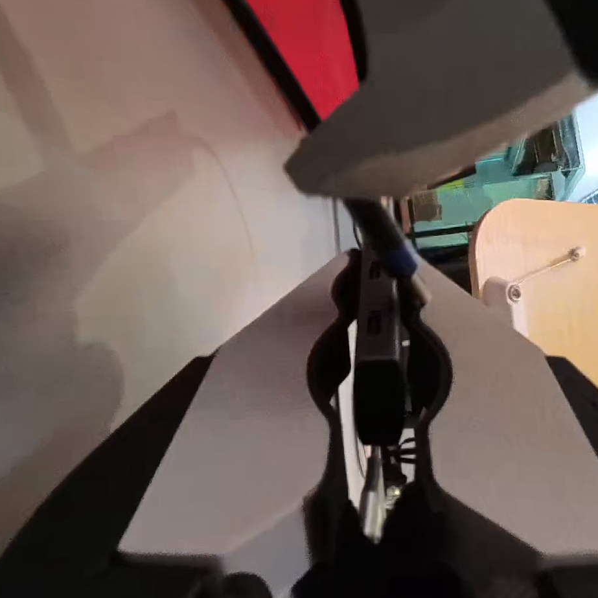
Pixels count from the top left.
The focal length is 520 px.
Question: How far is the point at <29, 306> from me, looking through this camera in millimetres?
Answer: approximately 115 mm

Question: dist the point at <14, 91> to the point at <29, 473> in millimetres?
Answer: approximately 77 mm

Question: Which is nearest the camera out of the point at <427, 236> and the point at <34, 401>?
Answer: the point at <34, 401>

